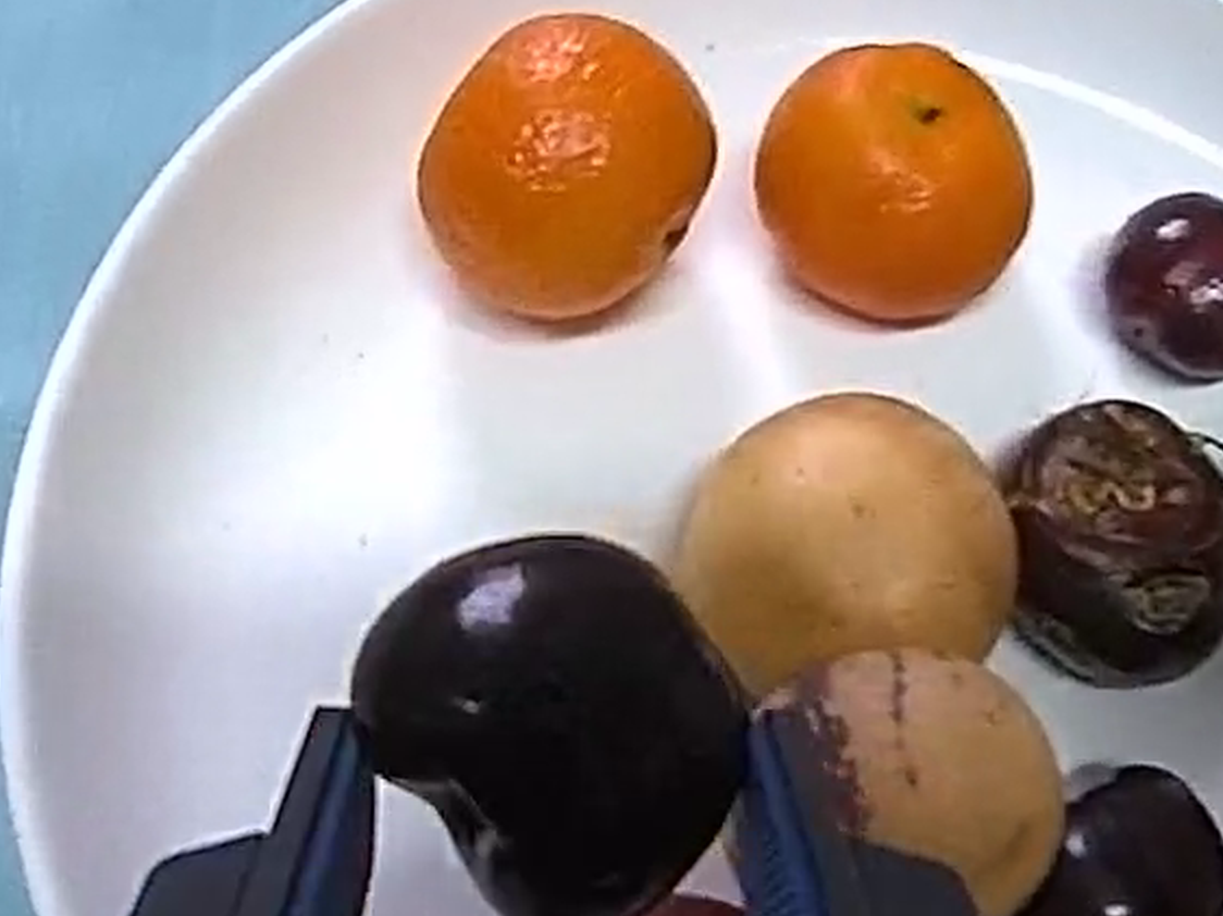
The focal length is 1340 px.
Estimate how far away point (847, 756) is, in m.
0.141
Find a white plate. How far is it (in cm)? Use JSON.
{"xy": [277, 421], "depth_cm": 19.7}
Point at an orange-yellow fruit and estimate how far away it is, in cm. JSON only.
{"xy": [566, 164], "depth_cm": 18.4}
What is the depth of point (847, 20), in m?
0.231
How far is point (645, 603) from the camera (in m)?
0.115
